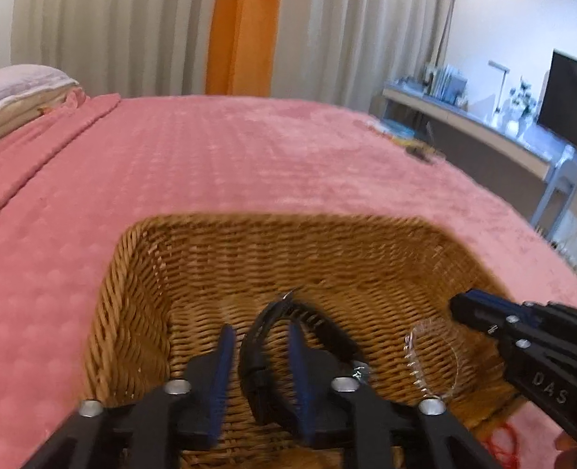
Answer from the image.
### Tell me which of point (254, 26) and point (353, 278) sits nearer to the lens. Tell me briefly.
Looks like point (353, 278).

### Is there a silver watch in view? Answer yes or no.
no

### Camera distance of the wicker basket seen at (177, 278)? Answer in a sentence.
It's 0.197 m away.

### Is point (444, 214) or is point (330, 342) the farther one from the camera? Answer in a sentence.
That's point (444, 214).

